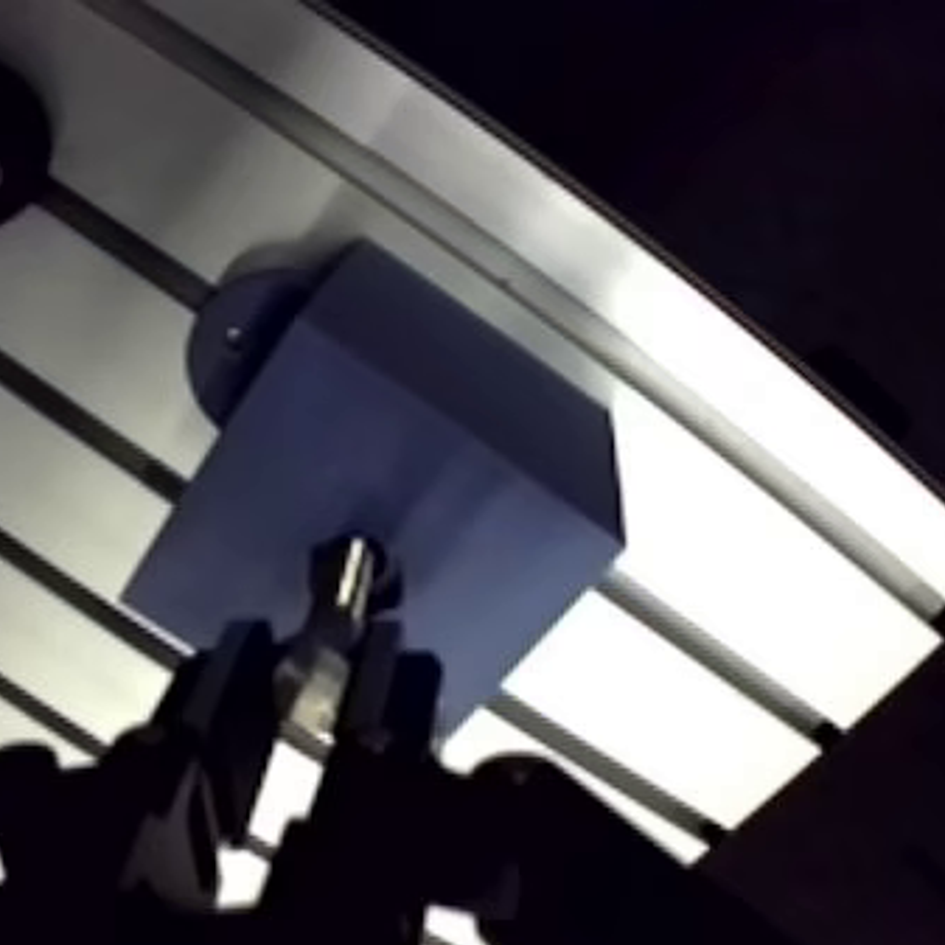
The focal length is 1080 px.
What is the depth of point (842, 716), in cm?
30.3
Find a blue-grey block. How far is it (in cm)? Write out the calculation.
Position in the image: (405, 438)
Endpoints: (234, 413), (551, 624)
Apparent span = sqrt((551 - 234)**2 + (624 - 413)**2) = 381 px
True span ~ 7.2 cm
Distance from the camera = focal length * true span / apparent span = 1080 * 7.2 / 381 = 20.4 cm
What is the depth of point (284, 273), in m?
0.244
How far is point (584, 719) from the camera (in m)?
0.307
